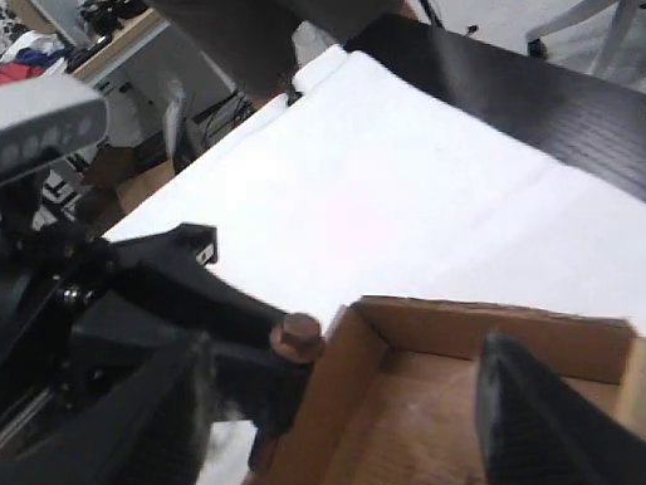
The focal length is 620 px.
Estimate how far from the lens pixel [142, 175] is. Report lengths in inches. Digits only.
81.0
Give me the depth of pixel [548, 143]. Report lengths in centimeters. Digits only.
38.9
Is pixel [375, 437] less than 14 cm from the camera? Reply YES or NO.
NO
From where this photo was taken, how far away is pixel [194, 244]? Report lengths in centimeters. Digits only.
28.4
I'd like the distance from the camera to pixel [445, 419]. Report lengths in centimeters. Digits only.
30.1
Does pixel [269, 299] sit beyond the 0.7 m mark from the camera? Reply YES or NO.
NO
